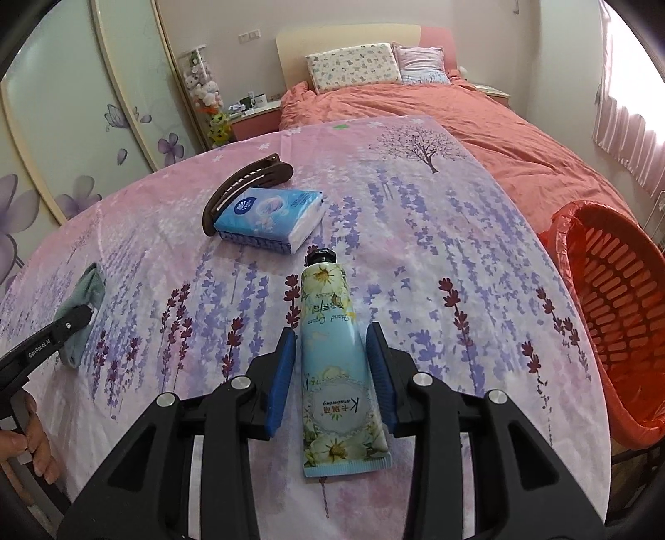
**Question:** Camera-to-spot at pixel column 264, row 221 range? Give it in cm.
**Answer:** Approx. 17.3 cm.

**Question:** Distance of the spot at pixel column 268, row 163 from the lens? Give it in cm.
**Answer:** Approx. 22.7 cm.

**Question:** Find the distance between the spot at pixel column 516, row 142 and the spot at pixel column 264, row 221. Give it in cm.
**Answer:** Approx. 117.8 cm.

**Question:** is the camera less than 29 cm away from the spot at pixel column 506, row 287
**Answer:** Yes.

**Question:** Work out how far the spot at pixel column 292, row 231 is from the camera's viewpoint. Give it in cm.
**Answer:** Approx. 16.7 cm.

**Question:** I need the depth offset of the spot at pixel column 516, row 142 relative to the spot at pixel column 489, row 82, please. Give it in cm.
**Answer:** Approx. -91.3 cm.

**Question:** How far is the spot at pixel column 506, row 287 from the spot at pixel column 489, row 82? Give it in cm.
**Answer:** Approx. 291.4 cm.

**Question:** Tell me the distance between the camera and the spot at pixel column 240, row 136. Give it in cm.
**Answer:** Approx. 172.8 cm.

